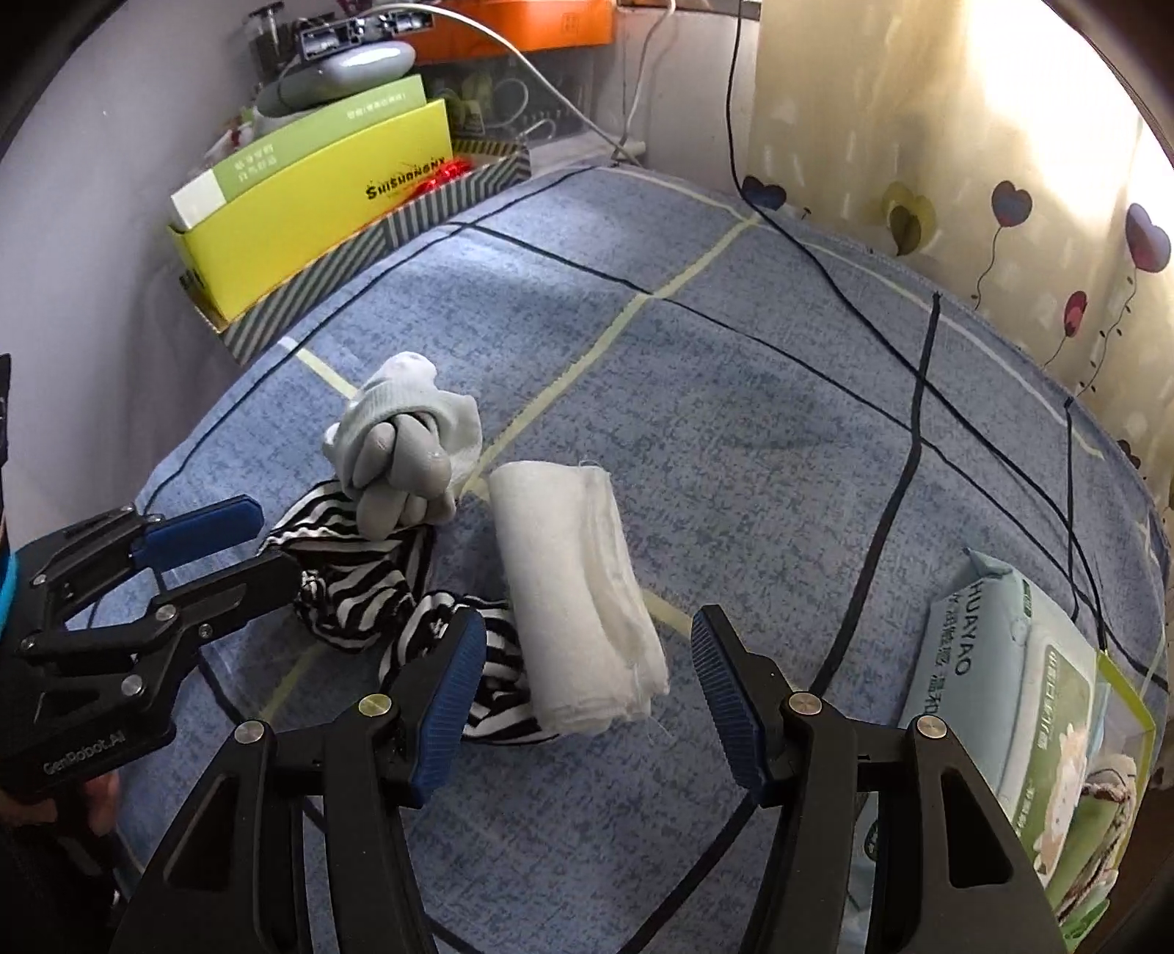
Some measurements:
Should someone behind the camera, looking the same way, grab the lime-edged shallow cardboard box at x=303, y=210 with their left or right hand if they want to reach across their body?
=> Right
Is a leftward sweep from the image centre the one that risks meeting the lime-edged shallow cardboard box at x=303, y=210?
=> Yes
